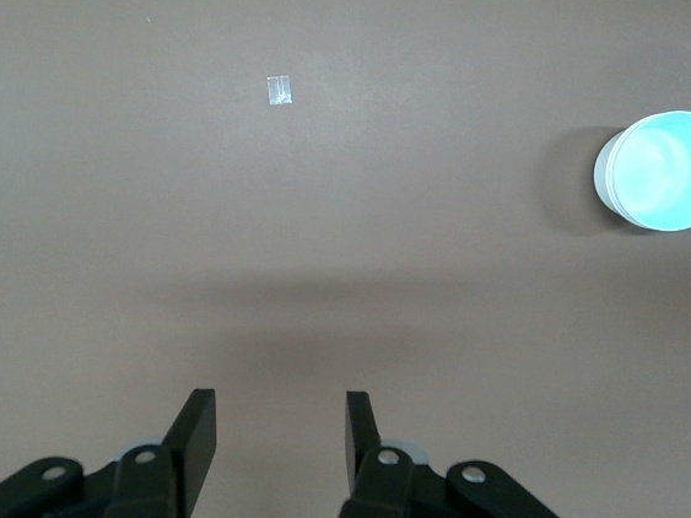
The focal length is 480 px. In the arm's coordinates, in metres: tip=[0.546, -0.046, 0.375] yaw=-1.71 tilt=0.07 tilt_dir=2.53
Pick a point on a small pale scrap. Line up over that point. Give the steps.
Small pale scrap: pixel (279, 92)
Going straight down, the gripper lands at: (311, 240)
Error right in the picture ≈ -0.033 m
Error up in the picture ≈ 0.165 m
Picture right, in the arm's axes = (cos(yaw), sin(yaw)) = (cos(-1.71), sin(-1.71)) = (-0.139, -0.990)
Picture up, in the arm's axes = (-sin(yaw), cos(yaw)) = (0.990, -0.139)
Move = error right · picture right + error up · picture up = -0.033 · (-0.139, -0.990) + 0.165 · (0.990, -0.139) = (0.168, 0.010) m
Target = tip + move = (0.546, -0.046) + (0.168, 0.010) = (0.714, -0.036) m
Distance to move = √(0.168² + 0.010²) = 0.168 m
Lined up before moving (within 0.02 m)? 0.168 ≥ 0.02, so no
